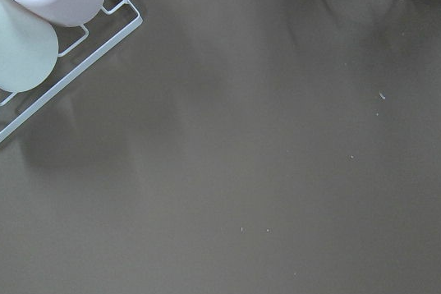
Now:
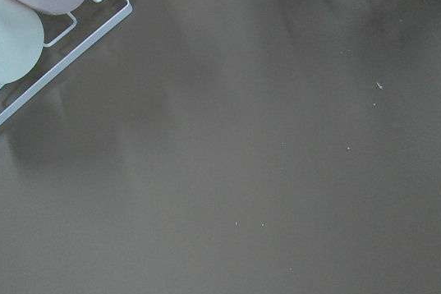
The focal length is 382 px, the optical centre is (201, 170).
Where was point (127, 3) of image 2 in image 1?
[138, 15]
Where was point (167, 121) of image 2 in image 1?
[175, 129]
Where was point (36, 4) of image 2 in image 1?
[53, 17]
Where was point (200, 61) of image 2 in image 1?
[208, 71]
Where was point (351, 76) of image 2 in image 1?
[354, 87]
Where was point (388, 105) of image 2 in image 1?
[391, 115]
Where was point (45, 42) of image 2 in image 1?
[59, 52]
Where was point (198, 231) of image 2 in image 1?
[204, 237]
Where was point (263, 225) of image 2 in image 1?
[267, 231]
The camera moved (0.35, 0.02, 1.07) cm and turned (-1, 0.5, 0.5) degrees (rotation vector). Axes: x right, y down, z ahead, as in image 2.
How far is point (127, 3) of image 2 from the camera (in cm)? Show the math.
Same point in image 1: (138, 15)
Lens distortion: small
With the camera's turn undone = (138, 15) rotated by (1, -0.5, -0.5) degrees = (133, 8)
Parallax in x = 133 - 127 = 6 px, too small to triangulate
Estimated depth ≈ 40.8 cm
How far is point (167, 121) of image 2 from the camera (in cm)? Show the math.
Same point in image 1: (175, 129)
Lens distortion: small
With the camera's turn undone = (175, 129) rotated by (1, -0.5, -0.5) degrees = (171, 122)
Parallax in x = 171 - 167 = 4 px, too small to triangulate
Estimated depth ≈ 40.7 cm
